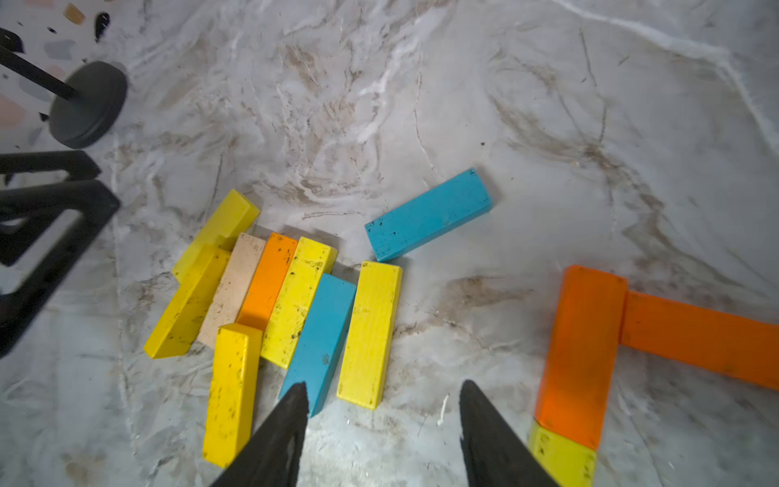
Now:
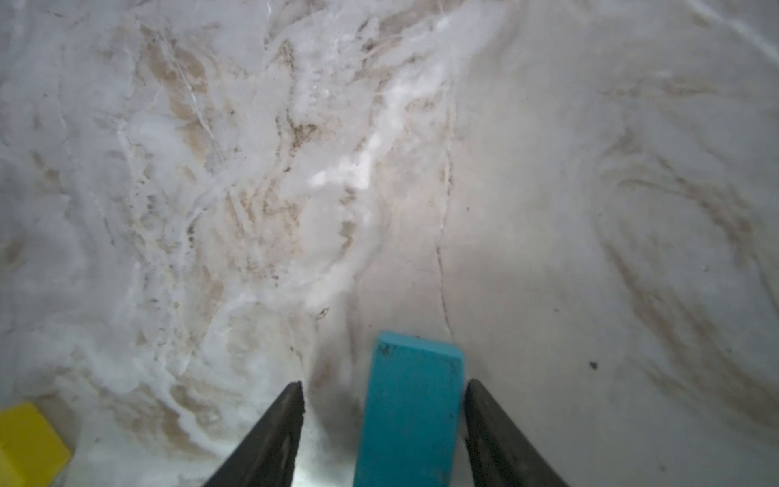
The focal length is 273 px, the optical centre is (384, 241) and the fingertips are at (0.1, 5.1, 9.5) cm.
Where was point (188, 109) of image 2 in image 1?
[306, 74]
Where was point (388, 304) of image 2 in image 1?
[393, 134]
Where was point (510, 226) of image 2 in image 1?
[447, 96]
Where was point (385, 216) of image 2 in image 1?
[392, 101]
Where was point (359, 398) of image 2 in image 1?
[380, 172]
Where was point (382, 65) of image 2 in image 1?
[390, 42]
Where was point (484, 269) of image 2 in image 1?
[435, 114]
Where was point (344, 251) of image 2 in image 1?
[374, 118]
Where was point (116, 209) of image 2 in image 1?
[276, 118]
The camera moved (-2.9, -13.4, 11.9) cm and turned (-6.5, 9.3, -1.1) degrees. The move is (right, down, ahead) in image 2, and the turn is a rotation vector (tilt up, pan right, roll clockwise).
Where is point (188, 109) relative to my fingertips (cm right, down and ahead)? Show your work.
In image 1: (306, 74)
Lens distortion: small, but non-square pixels can throw off triangulation
Estimated depth ≈ 12.3 cm
Right of the camera ≈ -8.8 cm
Down from the camera ≈ -5.5 cm
From the fingertips = (right, down, depth) - fingertips = (-8.8, -5.5, 12.3) - (0.1, 5.1, 9.5) = (-8.9, -10.6, 2.8) cm
Between the fingers? no
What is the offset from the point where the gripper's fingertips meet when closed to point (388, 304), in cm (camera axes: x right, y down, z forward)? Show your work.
In image 1: (393, 134)
Lens distortion: small, but non-square pixels can throw off triangulation
Estimated depth ≈ 10.4 cm
Right of the camera ≈ 0.2 cm
Down from the camera ≈ 2.2 cm
From the fingertips = (right, down, depth) - fingertips = (0.2, 2.2, 10.4) - (0.1, 5.1, 9.5) = (0.1, -2.9, 0.9) cm
Between the fingers? no
